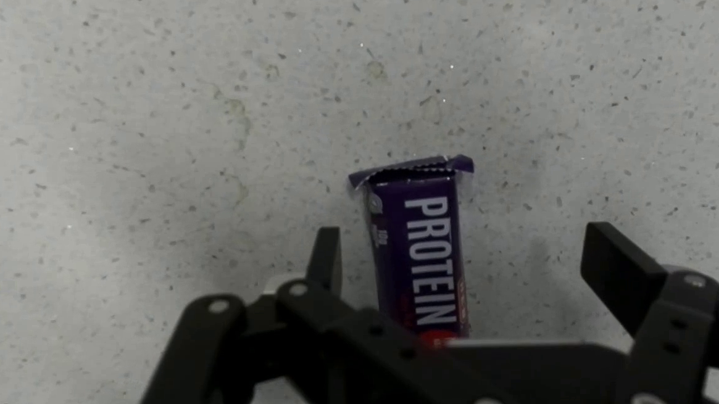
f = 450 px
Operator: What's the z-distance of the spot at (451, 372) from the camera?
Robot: 3.0 in
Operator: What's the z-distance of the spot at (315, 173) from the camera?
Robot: 7.8 in
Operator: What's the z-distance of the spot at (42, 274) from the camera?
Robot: 8.5 in
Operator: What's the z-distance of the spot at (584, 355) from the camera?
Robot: 3.5 in
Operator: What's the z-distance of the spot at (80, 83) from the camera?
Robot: 7.5 in
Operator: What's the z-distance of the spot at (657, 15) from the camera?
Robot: 6.8 in
